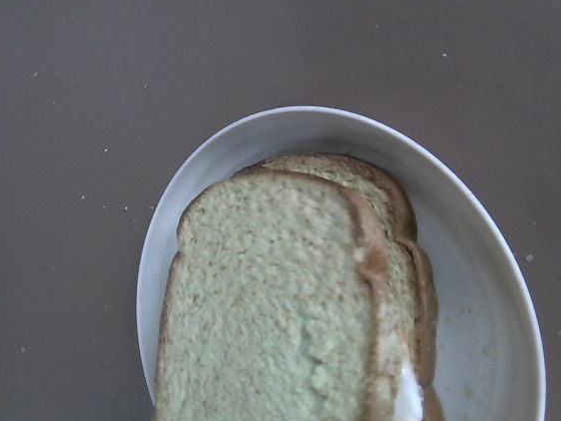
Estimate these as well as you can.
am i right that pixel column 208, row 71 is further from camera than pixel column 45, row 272 nope
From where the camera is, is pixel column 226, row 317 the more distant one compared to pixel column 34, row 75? nope
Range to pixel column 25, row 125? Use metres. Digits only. 0.372
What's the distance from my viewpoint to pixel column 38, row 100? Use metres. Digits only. 0.361
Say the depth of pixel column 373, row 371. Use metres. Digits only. 0.154
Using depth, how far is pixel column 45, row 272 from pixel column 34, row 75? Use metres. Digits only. 0.152
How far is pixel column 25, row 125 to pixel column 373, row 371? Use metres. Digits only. 0.341
